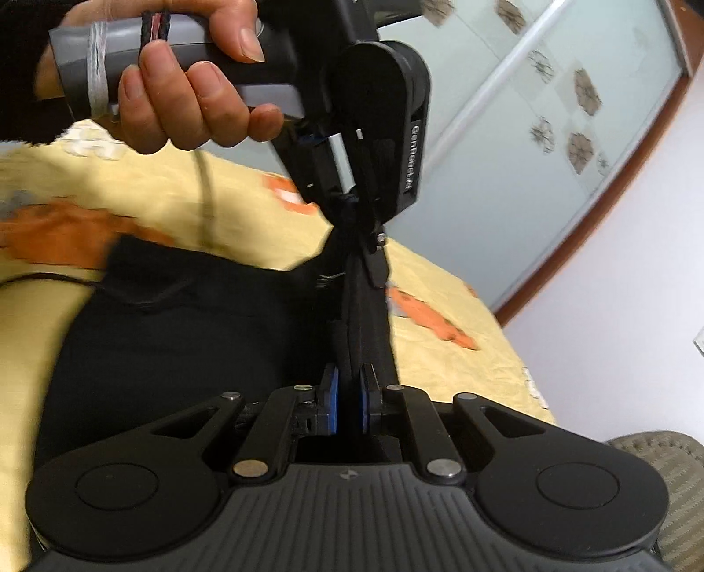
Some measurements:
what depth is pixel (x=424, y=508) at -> 0.044 m
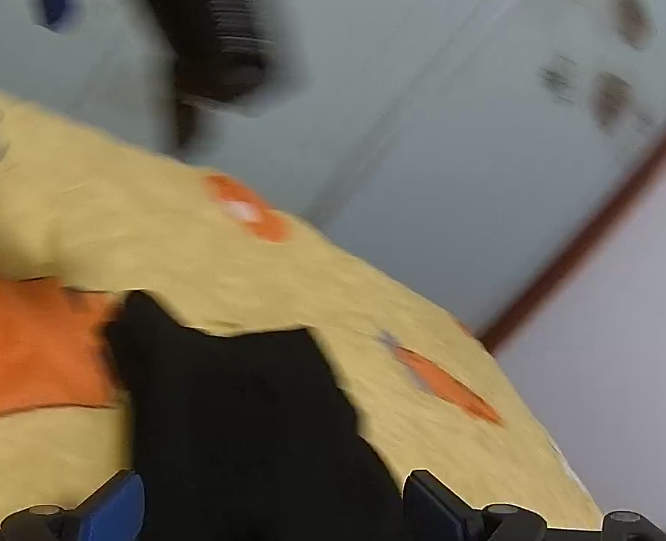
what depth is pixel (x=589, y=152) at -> 1.314 m
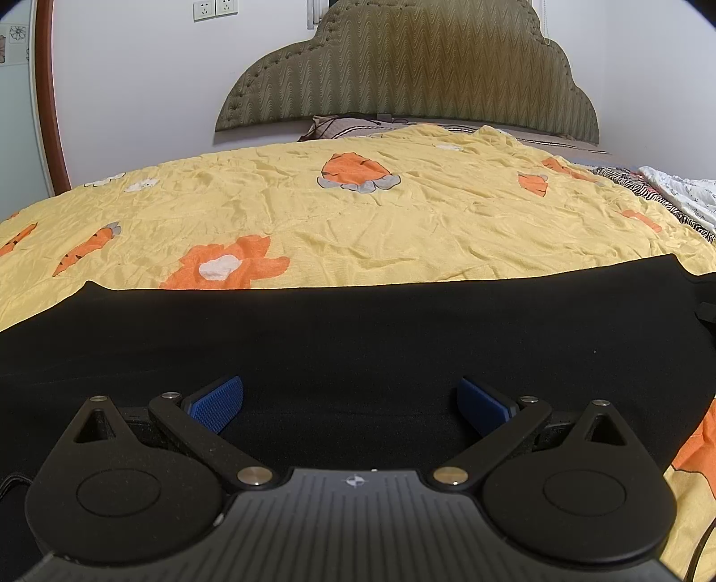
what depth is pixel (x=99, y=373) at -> 0.139 m
